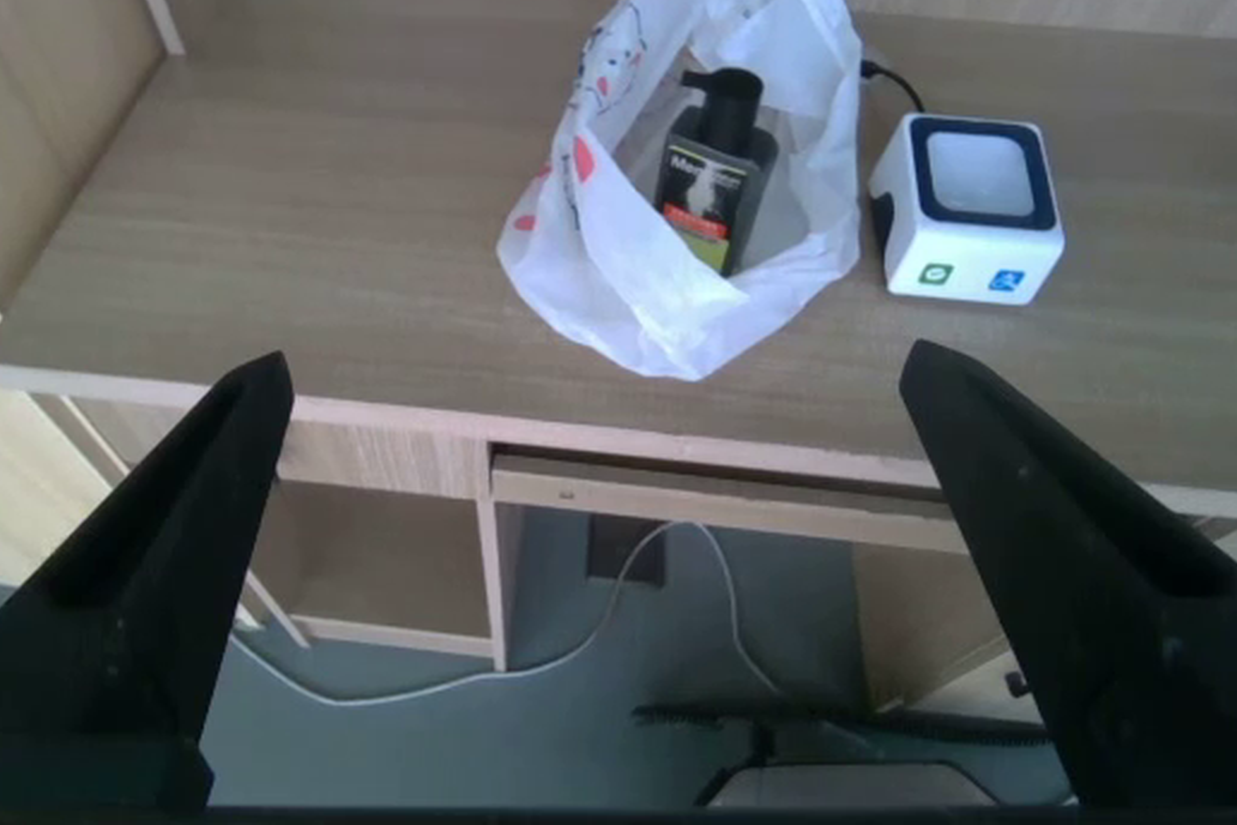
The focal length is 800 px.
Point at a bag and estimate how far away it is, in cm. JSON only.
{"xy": [607, 274], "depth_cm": 44.9}
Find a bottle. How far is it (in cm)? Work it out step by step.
Location: (720, 149)
Opposite edges: (665, 156), (763, 179)
Apparent span = √((763 - 665)² + (179 - 156)²) = 101 px
Real span ≈ 5.7 cm
Depth = focal length · real span / apparent span = 800 · 5.7 / 101 = 45.1 cm
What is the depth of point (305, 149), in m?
0.588
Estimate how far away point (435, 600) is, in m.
0.987
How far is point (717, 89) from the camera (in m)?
0.423
